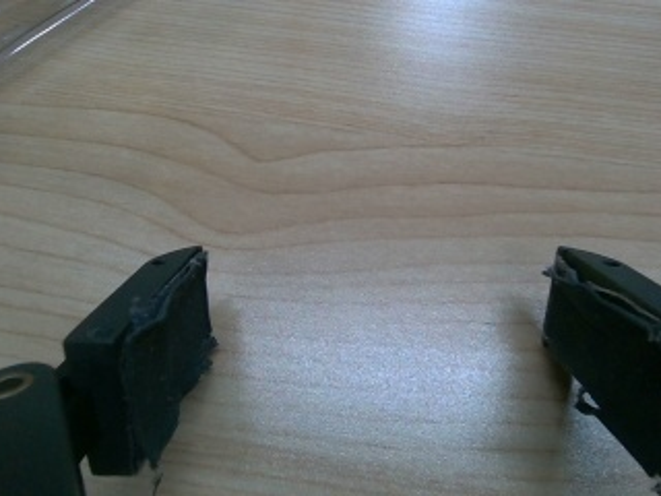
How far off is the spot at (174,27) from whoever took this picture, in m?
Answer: 0.161 metres
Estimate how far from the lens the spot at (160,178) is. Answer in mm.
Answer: 131 millimetres
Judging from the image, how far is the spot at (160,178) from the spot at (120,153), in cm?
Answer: 1.6 centimetres
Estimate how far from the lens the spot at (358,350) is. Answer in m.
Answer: 0.107 metres
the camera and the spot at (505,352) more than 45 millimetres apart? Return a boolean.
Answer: true
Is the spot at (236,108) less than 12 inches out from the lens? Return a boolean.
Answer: true
